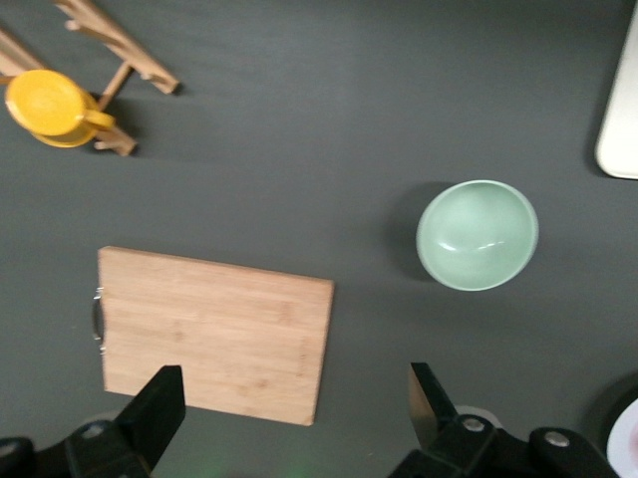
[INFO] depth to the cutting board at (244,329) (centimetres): 55.3
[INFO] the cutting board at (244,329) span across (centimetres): 33.0
